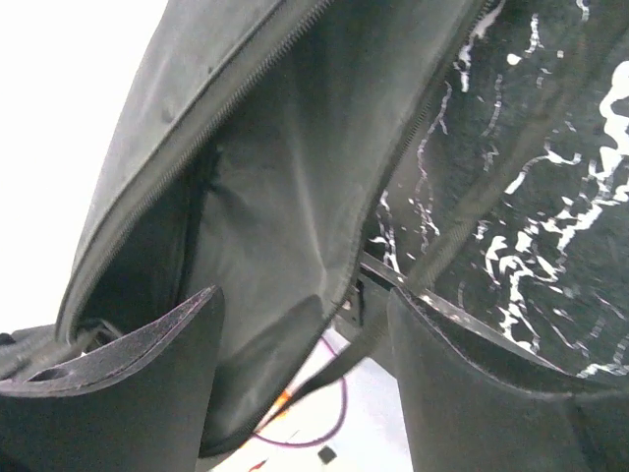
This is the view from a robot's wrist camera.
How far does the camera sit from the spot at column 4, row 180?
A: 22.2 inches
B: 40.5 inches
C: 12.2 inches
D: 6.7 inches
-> A
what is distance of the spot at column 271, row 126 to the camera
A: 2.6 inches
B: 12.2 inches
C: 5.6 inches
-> B
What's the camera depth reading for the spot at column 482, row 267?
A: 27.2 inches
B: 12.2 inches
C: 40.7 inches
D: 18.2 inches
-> B
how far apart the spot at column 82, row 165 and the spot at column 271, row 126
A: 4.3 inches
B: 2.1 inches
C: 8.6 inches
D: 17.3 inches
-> D
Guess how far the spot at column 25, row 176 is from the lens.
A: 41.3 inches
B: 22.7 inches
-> B
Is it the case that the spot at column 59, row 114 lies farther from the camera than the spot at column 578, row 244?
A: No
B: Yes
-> B
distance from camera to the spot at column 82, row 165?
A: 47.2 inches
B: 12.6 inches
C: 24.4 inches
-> C
